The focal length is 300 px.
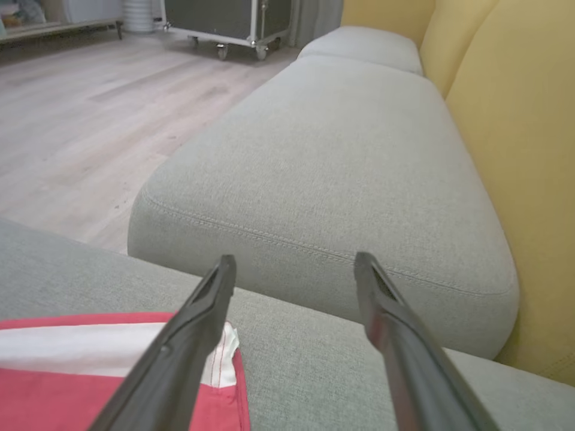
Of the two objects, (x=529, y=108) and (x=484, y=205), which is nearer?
(x=484, y=205)

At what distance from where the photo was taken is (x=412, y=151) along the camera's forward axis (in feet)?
1.790

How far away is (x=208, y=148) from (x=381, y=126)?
0.347 m

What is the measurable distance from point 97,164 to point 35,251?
902 mm

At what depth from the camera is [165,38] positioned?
2.617 metres

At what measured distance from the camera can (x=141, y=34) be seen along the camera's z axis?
2.678 m

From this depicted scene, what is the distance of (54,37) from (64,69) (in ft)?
2.996

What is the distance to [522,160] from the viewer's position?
0.497 metres

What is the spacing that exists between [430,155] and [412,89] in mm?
464

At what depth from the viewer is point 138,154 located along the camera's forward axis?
3.650 feet

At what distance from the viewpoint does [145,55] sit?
216.2cm

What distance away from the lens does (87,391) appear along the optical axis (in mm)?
160

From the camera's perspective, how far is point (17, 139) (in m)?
1.101

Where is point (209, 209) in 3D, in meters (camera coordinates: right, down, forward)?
(-0.101, -0.008, 0.388)

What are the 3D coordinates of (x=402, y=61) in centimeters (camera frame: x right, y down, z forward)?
(50.1, -67.2, 133.0)

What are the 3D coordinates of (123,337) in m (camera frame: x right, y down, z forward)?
(-0.103, 0.077, 0.179)

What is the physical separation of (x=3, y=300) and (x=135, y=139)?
3.668ft

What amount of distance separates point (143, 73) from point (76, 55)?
23.15 inches

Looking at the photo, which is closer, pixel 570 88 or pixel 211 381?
pixel 211 381

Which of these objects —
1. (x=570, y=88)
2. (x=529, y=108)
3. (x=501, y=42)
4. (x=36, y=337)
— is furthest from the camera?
(x=501, y=42)

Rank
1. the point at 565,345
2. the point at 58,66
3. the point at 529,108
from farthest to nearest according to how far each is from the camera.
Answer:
1. the point at 58,66
2. the point at 529,108
3. the point at 565,345

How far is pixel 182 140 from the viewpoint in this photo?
4.058ft

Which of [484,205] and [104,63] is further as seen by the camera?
[104,63]
